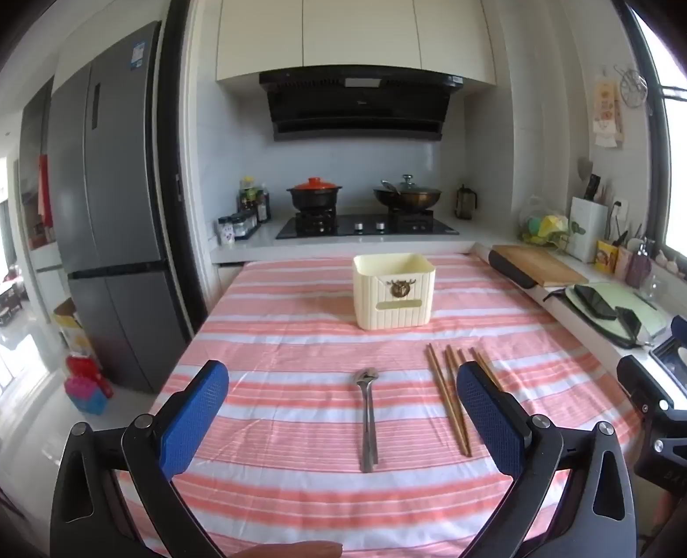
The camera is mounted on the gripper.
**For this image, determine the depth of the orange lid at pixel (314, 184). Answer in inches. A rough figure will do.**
45 inches.

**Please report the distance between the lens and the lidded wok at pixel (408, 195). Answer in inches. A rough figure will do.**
42 inches.

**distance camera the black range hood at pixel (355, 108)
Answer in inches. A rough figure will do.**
44 inches.

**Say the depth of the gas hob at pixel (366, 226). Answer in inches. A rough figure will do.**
46 inches.

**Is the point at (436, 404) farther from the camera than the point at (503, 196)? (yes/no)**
No.

